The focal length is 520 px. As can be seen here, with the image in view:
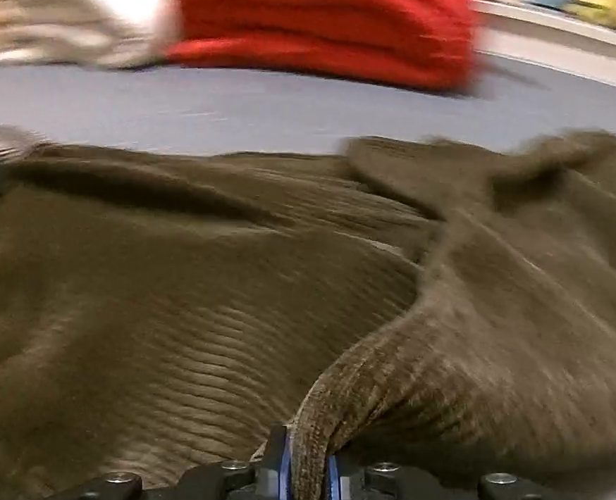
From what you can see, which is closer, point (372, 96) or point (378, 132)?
point (378, 132)

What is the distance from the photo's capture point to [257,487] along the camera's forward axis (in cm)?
9.0

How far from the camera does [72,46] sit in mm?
1025

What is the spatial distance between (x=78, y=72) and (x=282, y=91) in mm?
481

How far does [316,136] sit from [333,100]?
0.17 metres

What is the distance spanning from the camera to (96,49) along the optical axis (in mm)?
998

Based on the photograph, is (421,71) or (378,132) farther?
(421,71)

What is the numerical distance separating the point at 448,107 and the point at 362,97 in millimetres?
135

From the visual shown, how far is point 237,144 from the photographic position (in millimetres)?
604

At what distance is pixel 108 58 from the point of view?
0.99 metres

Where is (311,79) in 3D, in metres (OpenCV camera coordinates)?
(0.005, -0.302, 0.903)

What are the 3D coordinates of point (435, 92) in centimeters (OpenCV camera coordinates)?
(21.7, -27.6, 87.7)

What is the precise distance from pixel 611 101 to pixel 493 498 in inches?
45.88

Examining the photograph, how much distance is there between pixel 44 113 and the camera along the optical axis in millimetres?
750

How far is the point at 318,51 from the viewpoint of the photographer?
2.959 feet

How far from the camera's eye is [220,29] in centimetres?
94.3
